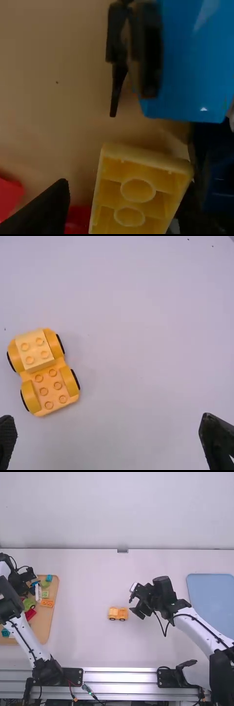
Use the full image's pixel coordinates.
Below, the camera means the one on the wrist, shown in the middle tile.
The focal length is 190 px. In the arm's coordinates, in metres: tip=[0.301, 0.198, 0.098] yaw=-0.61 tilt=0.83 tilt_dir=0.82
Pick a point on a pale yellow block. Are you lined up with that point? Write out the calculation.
Pale yellow block: pixel (34, 350)
Going straight down, the gripper lands at: (90, 426)
Error right in the picture ≈ -0.063 m
Error up in the picture ≈ 0.076 m
Picture right, in the arm's axes = (cos(yaw), sin(yaw)) = (cos(-0.61), sin(-0.61)) = (0.820, -0.573)
Picture up, in the arm's axes = (-sin(yaw), cos(yaw)) = (0.573, 0.820)
Move = error right · picture right + error up · picture up = -0.063 · (0.820, -0.573) + 0.076 · (0.573, 0.820) = (-0.008, 0.098) m
Goal = tip + move = (0.301, 0.198) + (-0.008, 0.098) = (0.293, 0.296) m
Length of the move = √((-0.008)² + 0.098²) = 0.098 m
Lined up (within 0.02 m)? 0.098 ≥ 0.02, so no
